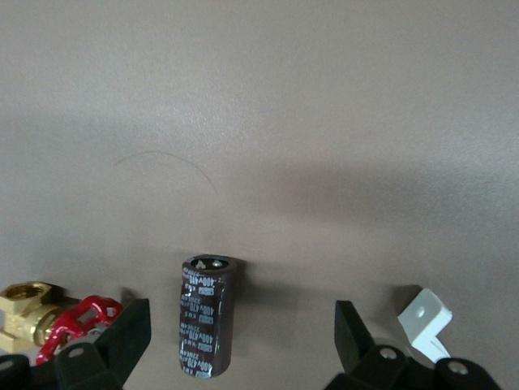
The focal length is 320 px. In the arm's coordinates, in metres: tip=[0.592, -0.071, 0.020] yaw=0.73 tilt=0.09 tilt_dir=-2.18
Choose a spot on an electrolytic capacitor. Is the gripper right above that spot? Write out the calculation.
Electrolytic capacitor: at (203, 316)
Spot straight below the gripper: (249, 295)
Offset right in the image ~ -0.021 m
Offset up in the image ~ 0.000 m
Image right, in the arm's axes = (cos(yaw), sin(yaw)) = (cos(0.73), sin(0.73)) = (0.745, 0.667)
Image up, in the arm's axes = (-sin(yaw), cos(yaw)) = (-0.667, 0.745)
Move = offset right * image right + offset up * image up = -0.021 * (0.745, 0.667) + 0.000 * (-0.667, 0.745) = (-0.016, -0.014) m
New position = tip + move = (0.592, -0.071) + (-0.016, -0.014) = (0.576, -0.085) m
Distance to move = sqrt((-0.016)**2 + (-0.014)**2) = 0.021 m
Lined up (within 0.02 m)? 0.021 >= 0.02, so no
